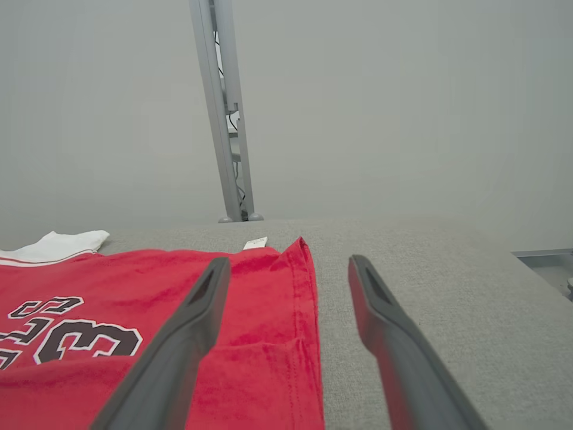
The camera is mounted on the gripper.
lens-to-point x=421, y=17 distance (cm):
56.8
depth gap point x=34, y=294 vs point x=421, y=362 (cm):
21.5
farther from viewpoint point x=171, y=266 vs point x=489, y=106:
point x=489, y=106
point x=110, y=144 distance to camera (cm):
64.6
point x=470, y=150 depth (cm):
69.8
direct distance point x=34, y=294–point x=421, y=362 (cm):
35.3
